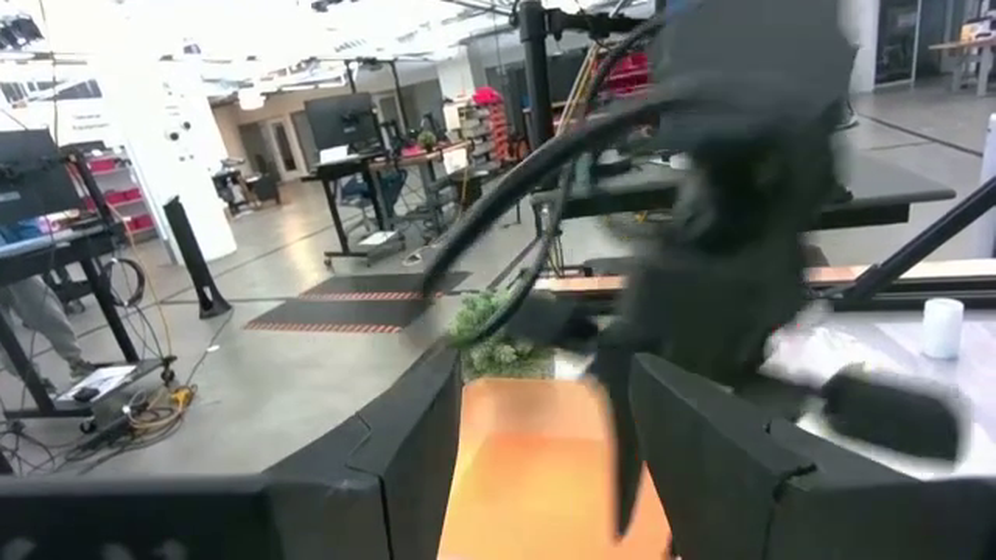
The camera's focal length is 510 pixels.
**How far past the fingertips, in the pointing direction, is the orange bin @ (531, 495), in mm?**
274 mm

**by how far is the orange bin above or below the gripper axis in the wrist cam image
(Unit: mm)**
down by 285 mm

